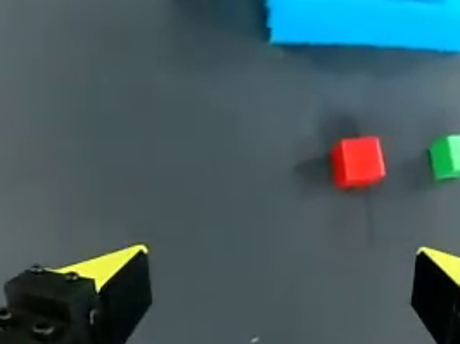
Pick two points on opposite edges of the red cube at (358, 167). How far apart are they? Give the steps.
True size ≈ 3.5 cm
Edges: (355, 139), (361, 185)
Apparent size = √((361 − 355)² + (185 − 139)²) = 46 px
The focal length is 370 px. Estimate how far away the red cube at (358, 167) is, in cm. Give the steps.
Distance from the camera = focal length × true size ÷ apparent size = 370 × 3.5 ÷ 46 = 28.2 cm
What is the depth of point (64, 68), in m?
0.275
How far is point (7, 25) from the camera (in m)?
0.278
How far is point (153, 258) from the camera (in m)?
0.235
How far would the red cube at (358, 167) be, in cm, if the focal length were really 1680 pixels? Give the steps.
Distance from the camera = focal length × true size ÷ apparent size = 1680 × 3.5 ÷ 46 = 127.8 cm
